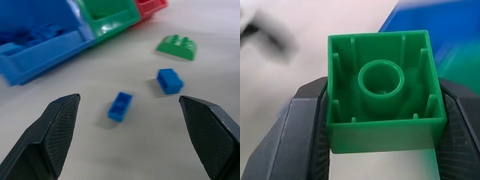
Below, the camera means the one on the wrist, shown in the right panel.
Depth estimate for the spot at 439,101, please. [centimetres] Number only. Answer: 8.0
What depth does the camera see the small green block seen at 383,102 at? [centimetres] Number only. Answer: 8.8
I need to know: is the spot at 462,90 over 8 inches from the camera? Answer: Nope.
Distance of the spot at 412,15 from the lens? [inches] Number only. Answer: 12.6
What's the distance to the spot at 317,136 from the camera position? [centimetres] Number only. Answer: 6.7
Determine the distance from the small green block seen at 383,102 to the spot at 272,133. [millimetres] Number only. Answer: 34
